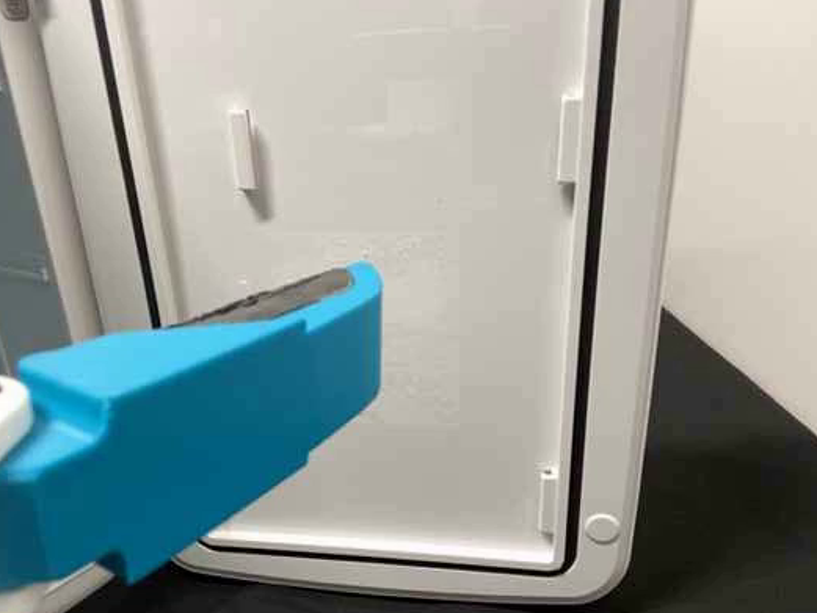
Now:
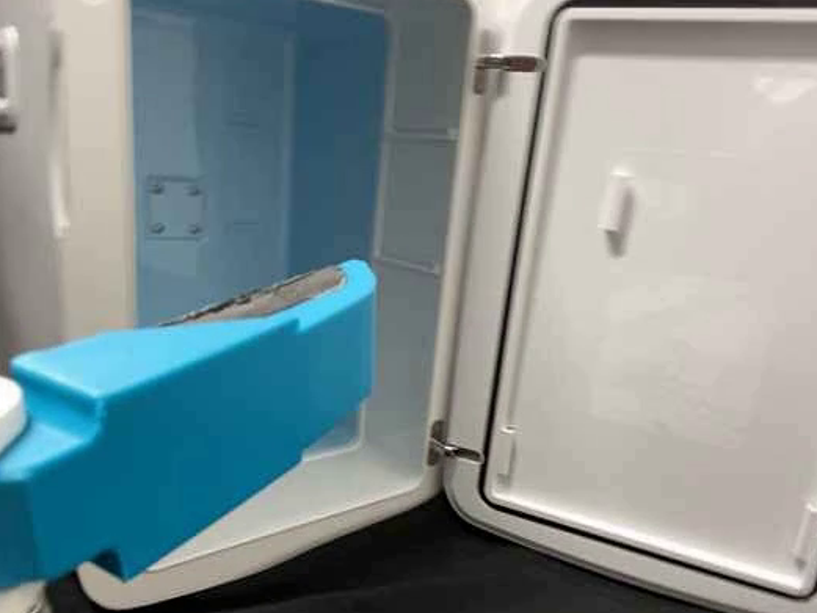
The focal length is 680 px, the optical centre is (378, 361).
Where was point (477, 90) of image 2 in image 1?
[15, 13]
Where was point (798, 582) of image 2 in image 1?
[550, 556]
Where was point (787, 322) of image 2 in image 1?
[472, 267]
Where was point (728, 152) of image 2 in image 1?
[354, 62]
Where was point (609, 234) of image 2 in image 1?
[248, 194]
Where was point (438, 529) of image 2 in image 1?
[155, 592]
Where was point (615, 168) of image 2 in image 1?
[231, 104]
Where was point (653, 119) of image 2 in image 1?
[253, 28]
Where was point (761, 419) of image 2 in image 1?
[471, 386]
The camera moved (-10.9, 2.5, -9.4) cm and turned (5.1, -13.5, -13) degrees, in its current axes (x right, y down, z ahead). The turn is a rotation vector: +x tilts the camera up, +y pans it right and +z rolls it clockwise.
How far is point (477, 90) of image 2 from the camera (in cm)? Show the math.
Same point in image 1: (15, 13)
Lens distortion: small
With the camera's turn undone = (15, 13) rotated by (-5.1, 13.5, 13) degrees = (278, 62)
Disparity in x = 278 − 477 = -199 px
Pixels from centre = 278 − 378 = -100 px
Depth = (focal length × move right − pixels from centre × move ahead) / disparity = (680 × (-10.9) − (-100) × (-9.4)) / (-199) = (-7412 − 940) / (-199) = -8352 / (-199) = 42.0 cm
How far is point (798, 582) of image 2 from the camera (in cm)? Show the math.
Same point in image 1: (550, 556)
Lens distortion: small
With the camera's turn undone = (550, 556) rotated by (-5.1, 13.5, 13) degrees = (679, 702)
Disparity in y = 702 − 582 = 120 px
Pixels from centre = 702 − 361 = 341 px
Depth = (focal length × move down − pixels from centre × move ahead) / disparity = (680 × 2.5 − 341 × (-9.4)) / 120 = (1700 − (-3205.4)) / 120 = 4905.4 / 120 = 40.9 cm
